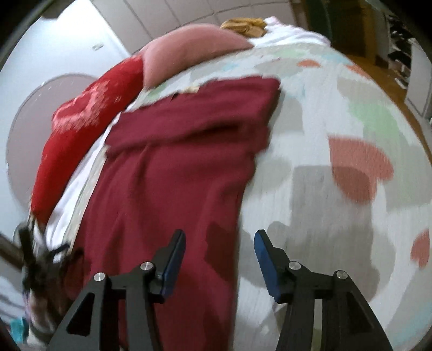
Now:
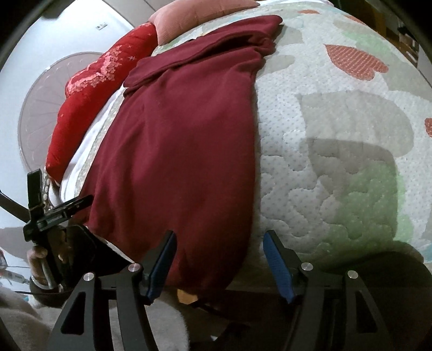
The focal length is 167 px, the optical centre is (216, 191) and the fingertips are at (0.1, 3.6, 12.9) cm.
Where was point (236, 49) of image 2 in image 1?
[224, 138]
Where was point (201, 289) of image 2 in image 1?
out of view
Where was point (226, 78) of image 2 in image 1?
[210, 197]
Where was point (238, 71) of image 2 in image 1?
[223, 188]
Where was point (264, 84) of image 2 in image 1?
[251, 217]
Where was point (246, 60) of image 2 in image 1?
[233, 170]
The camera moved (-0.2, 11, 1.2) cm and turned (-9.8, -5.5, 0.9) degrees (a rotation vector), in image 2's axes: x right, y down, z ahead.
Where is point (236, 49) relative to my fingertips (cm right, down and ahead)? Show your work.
Same point in image 1: (224, 138)
Lens distortion: too large to triangulate
Depth ~ 17.5 cm
Right of the camera ~ 2.8 cm
Down from the camera ~ -20.7 cm
Offset = (right, down, depth) - fingertips = (2.8, -20.7, 17.5) - (0.1, 3.6, 12.9) = (2.7, -24.3, 4.6) cm
If I closed now, would that point be between the fingertips? no
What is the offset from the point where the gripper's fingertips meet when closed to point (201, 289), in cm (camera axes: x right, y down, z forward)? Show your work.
Same point in image 1: out of view, so can't triangulate
Depth ~ 12.0 cm
Right of the camera ~ -1.2 cm
Down from the camera ~ 8.1 cm
Offset = (right, down, depth) - fingertips = (-1.2, 8.1, 12.0) - (0.1, 3.6, 12.9) = (-1.3, 4.5, -0.9) cm
If I closed now, would that point be between the fingertips? no
